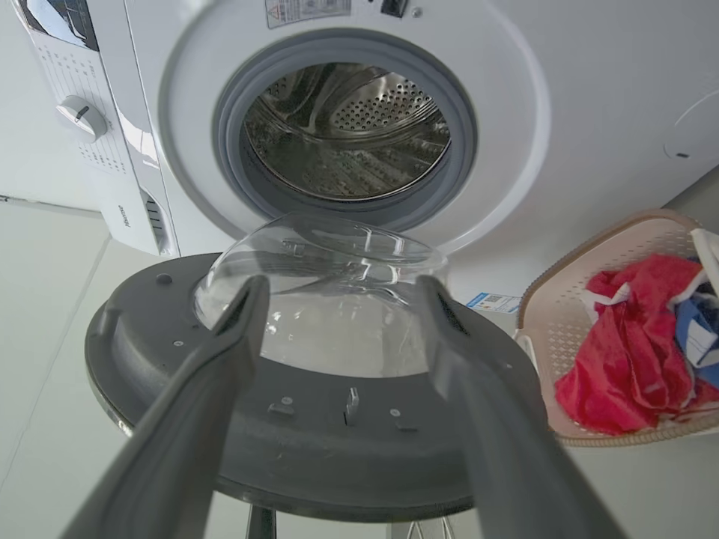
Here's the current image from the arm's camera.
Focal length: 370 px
Is it the case that point <630, 436> lies farther from the camera than point <270, 214>? Answer yes or no.
Answer:
No
I'm trying to figure out if point <251, 29> or point <561, 154> is closer to the camera. Which?
Answer:
point <251, 29>
Could you estimate how far point <264, 443> is from the camera? Measure in centimetres.
Answer:
22.1
Is point <417, 399> at a shallower depth than point <673, 196>? Answer yes or no.
Answer:
Yes
Point <630, 436> to point <417, 399>, how far? Measure in centimetres.
Answer:
30.3
